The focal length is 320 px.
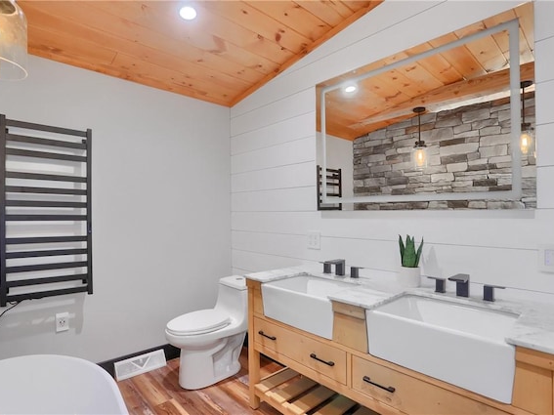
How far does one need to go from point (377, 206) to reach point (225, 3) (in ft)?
4.85

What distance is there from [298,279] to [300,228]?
44 cm

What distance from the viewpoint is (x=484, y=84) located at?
1586 millimetres

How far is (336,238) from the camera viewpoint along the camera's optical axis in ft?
7.19

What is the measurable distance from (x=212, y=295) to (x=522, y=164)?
246 cm

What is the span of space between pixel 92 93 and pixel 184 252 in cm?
141

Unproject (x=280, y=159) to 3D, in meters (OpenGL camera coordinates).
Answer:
(0.03, 0.38, -2.56)

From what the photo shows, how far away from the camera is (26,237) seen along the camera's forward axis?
1.99 meters

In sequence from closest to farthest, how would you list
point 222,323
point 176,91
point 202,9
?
point 202,9 → point 222,323 → point 176,91

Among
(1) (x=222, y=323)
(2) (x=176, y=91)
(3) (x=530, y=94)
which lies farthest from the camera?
(2) (x=176, y=91)

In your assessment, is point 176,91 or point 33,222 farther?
point 176,91

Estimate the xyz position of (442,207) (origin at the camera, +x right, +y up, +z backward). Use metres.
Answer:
(0.86, 0.00, -1.73)

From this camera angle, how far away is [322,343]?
1.57m

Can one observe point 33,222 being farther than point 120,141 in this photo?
No

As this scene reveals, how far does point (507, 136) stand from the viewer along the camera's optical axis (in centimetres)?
151

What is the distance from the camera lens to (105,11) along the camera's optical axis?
180 cm

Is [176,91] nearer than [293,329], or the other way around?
[293,329]

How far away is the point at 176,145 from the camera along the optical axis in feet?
8.99

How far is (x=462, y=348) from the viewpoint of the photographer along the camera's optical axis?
3.64ft

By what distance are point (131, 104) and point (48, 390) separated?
6.38 feet

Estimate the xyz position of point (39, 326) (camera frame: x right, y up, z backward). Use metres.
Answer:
(-1.56, -0.78, -2.08)

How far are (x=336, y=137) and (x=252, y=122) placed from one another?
36.6 inches

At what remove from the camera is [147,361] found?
249 centimetres
